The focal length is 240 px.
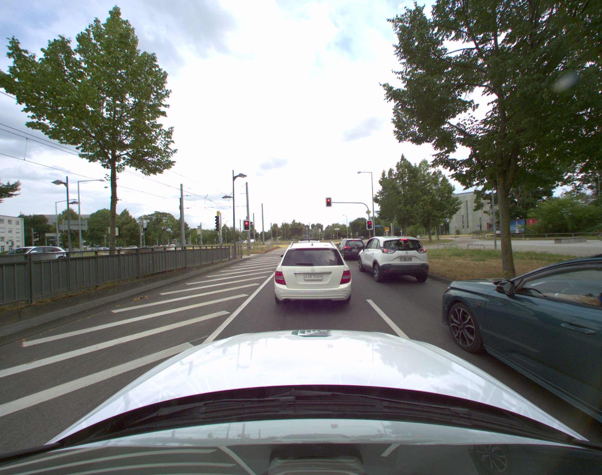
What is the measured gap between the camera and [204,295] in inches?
263

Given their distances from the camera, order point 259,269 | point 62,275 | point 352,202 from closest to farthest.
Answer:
point 62,275 < point 259,269 < point 352,202

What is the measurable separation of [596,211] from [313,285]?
5120cm

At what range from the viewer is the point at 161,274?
867cm

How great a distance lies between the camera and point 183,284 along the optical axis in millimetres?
8552

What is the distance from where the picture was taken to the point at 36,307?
15.4 ft

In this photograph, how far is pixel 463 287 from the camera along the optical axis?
10.8ft

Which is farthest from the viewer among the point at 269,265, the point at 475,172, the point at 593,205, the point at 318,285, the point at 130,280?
the point at 593,205

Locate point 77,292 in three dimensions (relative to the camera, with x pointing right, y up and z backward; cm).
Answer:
(-522, -127, -581)

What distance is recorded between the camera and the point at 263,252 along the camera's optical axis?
2453cm

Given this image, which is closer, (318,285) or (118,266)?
(318,285)

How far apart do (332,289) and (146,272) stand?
21.3ft

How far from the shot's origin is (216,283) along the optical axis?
855 cm

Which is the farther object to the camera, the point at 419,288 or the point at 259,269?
the point at 259,269

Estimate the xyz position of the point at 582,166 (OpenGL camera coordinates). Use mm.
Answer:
(7300, 1816, -6045)

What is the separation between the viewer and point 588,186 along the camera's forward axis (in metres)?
52.1

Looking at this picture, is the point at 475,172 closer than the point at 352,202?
Yes

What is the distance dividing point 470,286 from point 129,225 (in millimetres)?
85152

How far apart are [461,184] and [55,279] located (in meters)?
12.1

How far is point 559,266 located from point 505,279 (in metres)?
0.50

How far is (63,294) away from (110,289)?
0.97 metres

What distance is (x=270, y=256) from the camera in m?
20.5

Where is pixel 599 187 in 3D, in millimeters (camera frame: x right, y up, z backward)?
(62665, 10368, -48688)
